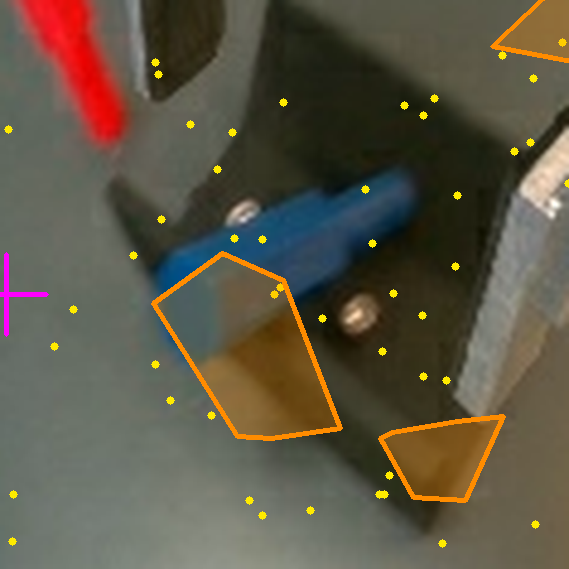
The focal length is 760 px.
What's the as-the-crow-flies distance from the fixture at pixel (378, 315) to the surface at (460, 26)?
4.0 inches
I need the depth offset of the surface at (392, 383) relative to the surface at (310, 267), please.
1.5 inches
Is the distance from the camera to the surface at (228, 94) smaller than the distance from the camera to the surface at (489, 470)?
no
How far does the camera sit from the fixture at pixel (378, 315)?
10.1 inches
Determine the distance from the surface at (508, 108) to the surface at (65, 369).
7.0 inches
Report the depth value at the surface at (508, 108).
11.3 inches
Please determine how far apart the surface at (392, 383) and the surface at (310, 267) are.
2.2 inches
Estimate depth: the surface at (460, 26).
11.9 inches
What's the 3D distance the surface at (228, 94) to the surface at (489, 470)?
5.9 inches
